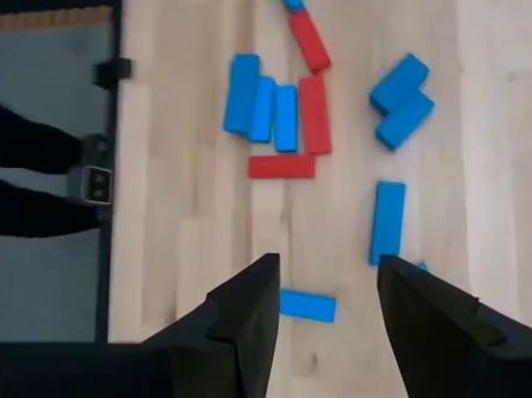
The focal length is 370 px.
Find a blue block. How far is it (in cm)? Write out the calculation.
Position in the image: (390, 190)
Edges: (373, 222), (401, 225)
Apparent size = √((401 − 373)² + (225 − 222)²) = 28 px
Physical size ≈ 3.0 cm
Depth = focal length × physical size ÷ apparent size = 370 × 3.0 ÷ 28 = 39.6 cm
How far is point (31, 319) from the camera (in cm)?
151.8
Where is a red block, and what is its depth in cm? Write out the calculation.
Position in the image: (313, 101)
Edges: (310, 76), (318, 153)
Apparent size = √((318 − 310)² + (153 − 76)²) = 77 px
Physical size ≈ 9.2 cm
Depth = focal length × physical size ÷ apparent size = 370 × 9.2 ÷ 77 = 44.2 cm
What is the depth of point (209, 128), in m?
0.459
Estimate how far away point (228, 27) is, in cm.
46.7
